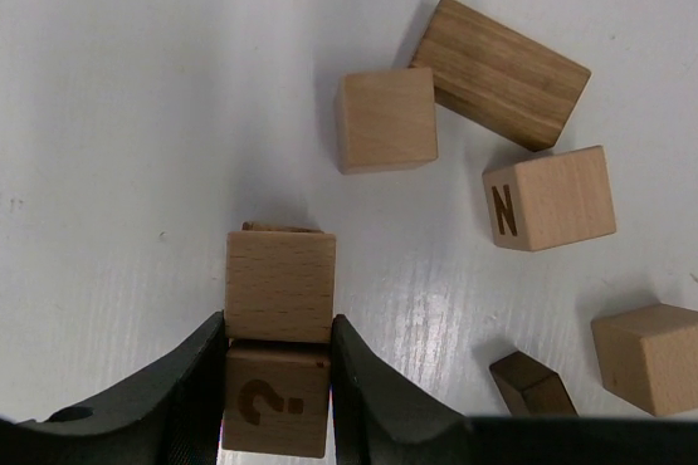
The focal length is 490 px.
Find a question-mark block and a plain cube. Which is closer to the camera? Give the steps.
Question-mark block: at (277, 381), depth ≈ 13.2 cm
Plain cube: at (385, 107), depth ≈ 15.7 cm
Comparison: 13.2 < 15.7
Answer: question-mark block
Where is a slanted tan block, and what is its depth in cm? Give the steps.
Pixel: (497, 78)
Edges: (423, 39), (569, 114)
Apparent size = √((569 − 423)² + (114 − 39)²) = 164 px
Real size ≈ 5.8 cm
Distance from the camera = focal length × real size ÷ apparent size = 490 × 5.8 ÷ 164 = 17.3 cm
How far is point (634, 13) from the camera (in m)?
0.18
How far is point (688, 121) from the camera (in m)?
0.18
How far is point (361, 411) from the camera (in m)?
0.08
